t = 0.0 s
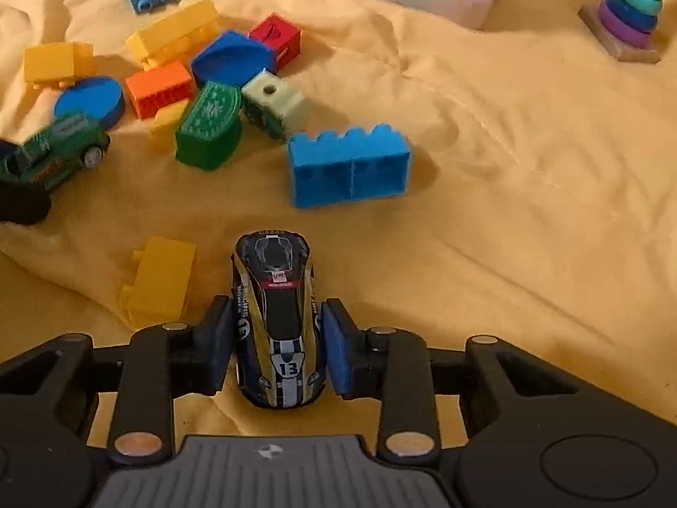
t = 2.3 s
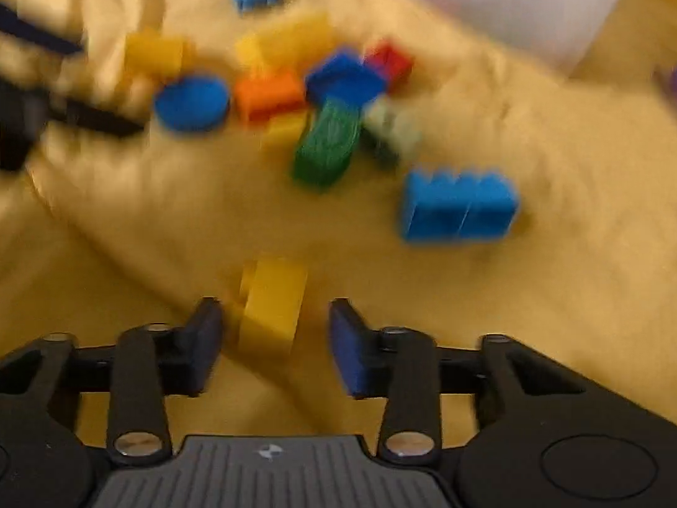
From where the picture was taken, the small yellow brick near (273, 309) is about 15.7 cm away.
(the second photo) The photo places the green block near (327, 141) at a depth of 18.9 cm.
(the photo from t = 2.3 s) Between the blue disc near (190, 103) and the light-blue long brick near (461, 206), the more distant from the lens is the blue disc.
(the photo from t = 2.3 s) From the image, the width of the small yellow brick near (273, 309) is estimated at 2.0 cm.
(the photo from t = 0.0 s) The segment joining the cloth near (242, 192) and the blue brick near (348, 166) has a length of 4.5 cm.
